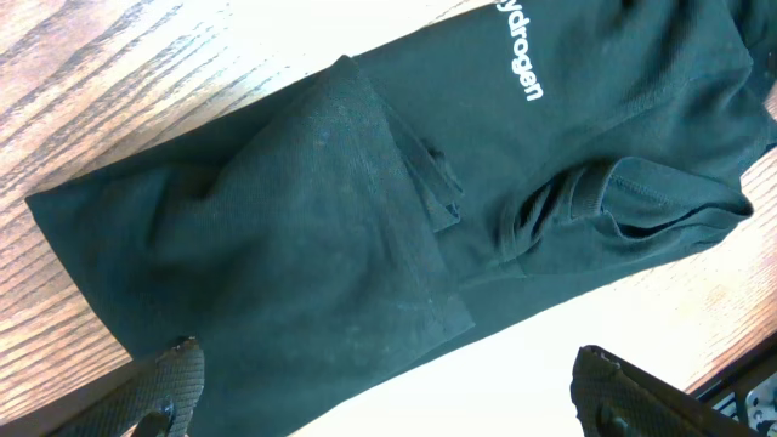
how far in front of the tool tip is the black garment at <503, 163>, along the approach
(in m) Answer in JSON.
Answer: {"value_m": 0.163}
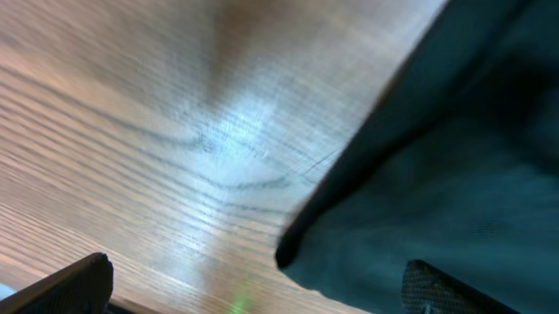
how far in front of the tool tip is the black garment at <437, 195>, along the approach
(in m) Answer in JSON.
Answer: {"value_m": 0.031}
